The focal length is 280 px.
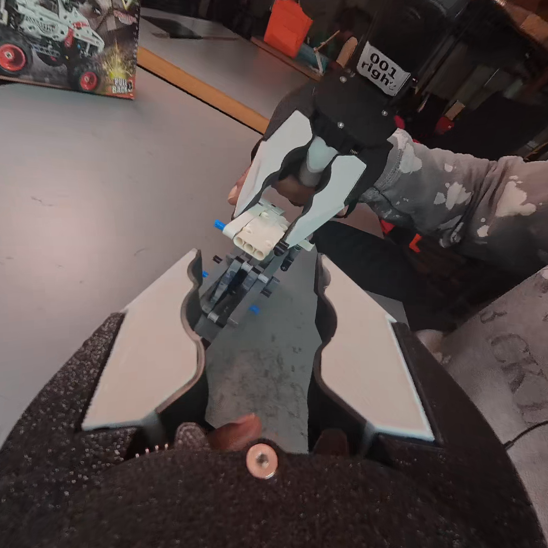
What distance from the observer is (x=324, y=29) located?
4.281m

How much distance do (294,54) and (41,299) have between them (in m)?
2.831

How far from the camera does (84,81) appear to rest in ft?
1.263

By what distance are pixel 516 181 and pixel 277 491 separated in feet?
1.477

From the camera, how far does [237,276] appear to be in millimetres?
208

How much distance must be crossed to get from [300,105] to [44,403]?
0.244m

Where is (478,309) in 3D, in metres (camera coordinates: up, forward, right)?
(-0.067, 0.533, 0.373)

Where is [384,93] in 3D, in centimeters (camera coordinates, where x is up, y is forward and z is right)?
(14.6, 23.6, 8.8)

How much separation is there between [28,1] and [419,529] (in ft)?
1.717

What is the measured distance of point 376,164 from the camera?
9.06 inches

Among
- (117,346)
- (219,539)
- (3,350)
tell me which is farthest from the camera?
(3,350)

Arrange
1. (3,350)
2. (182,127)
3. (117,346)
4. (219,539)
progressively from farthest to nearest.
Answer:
(182,127) → (3,350) → (117,346) → (219,539)

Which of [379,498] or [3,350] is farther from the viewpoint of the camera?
[3,350]

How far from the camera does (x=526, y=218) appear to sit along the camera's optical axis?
34.2 centimetres

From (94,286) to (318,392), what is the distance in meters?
0.203

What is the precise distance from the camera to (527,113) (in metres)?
0.940

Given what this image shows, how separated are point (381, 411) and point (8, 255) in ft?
0.844

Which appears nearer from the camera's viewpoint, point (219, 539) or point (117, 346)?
point (219, 539)

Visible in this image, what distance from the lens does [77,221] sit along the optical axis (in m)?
0.238

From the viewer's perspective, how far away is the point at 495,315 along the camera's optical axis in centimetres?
28.5

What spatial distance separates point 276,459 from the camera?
51 millimetres

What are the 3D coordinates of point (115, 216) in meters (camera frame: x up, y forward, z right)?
(0.056, 0.263, -0.157)

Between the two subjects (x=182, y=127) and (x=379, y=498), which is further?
(x=182, y=127)
